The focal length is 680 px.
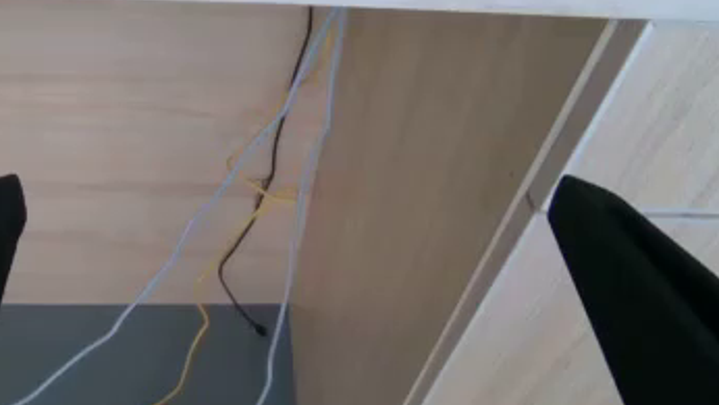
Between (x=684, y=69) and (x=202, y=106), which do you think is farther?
(x=202, y=106)

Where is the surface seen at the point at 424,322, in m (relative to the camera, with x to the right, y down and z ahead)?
(0.052, 0.100, 0.588)

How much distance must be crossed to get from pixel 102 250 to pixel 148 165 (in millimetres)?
218

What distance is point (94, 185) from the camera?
101.5 centimetres

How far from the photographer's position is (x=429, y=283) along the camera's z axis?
58.6 centimetres

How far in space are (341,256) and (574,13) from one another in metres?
0.591

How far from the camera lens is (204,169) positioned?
3.355ft

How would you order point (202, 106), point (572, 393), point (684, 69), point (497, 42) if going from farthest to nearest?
point (202, 106), point (572, 393), point (497, 42), point (684, 69)

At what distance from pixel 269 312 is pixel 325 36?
23.30 inches

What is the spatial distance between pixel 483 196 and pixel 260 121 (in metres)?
0.545

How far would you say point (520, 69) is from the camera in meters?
0.448

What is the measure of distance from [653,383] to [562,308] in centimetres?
41.3

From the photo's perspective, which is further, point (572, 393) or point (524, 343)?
point (572, 393)

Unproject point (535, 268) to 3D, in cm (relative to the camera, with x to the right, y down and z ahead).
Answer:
(10.9, 4.3, 46.3)

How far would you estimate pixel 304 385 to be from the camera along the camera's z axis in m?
1.114

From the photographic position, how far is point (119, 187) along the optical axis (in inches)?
40.41

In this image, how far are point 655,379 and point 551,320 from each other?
0.424 metres

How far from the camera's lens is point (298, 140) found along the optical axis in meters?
0.994

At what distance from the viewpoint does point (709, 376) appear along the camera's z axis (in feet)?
0.307

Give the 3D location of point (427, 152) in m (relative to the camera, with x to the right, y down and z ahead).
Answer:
(0.054, -0.041, 0.596)

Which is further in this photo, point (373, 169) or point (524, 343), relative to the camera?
point (373, 169)

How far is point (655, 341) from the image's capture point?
0.345 feet

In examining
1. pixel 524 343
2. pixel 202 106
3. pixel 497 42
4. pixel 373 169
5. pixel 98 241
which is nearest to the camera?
pixel 497 42
